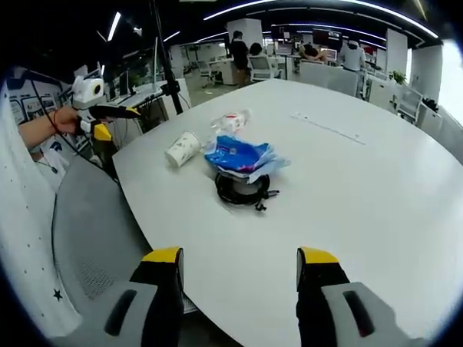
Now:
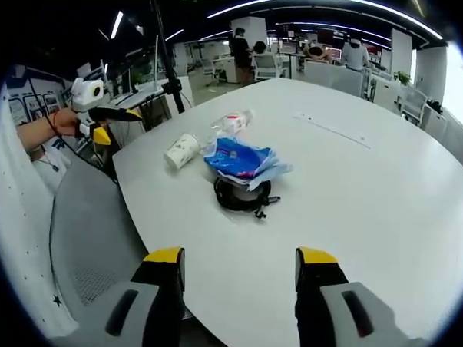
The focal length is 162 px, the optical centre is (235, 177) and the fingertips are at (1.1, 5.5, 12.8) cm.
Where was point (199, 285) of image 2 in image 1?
[200, 281]
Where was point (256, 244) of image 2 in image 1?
[257, 236]
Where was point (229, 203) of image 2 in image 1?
[230, 197]
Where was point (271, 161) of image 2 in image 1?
[269, 156]
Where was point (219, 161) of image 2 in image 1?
[219, 158]
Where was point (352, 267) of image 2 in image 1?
[352, 265]
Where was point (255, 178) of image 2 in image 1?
[254, 171]
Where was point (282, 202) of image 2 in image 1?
[281, 196]
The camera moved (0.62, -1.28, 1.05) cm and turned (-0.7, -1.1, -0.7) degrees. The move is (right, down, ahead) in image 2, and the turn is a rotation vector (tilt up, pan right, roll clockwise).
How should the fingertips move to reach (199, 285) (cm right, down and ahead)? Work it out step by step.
Match in image 1: (200, 281)
Lens distortion: too large to triangulate
Depth ≈ 19.7 cm
Right of the camera ≈ -5.5 cm
Down from the camera ≈ 16.2 cm
From the fingertips = (right, down, depth) − fingertips = (-5.5, 16.2, 19.7) − (1.1, 5.5, 12.8) = (-6.6, 10.7, 6.9) cm
Between the fingers? no
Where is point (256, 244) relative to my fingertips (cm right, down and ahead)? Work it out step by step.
Match in image 1: (257, 236)
Lens distortion: too large to triangulate
Depth ≈ 23.7 cm
Right of the camera ≈ 3.3 cm
Down from the camera ≈ 10.6 cm
From the fingertips = (right, down, depth) − fingertips = (3.3, 10.6, 23.7) − (1.1, 5.5, 12.8) = (2.2, 5.1, 10.9) cm
Between the fingers? no
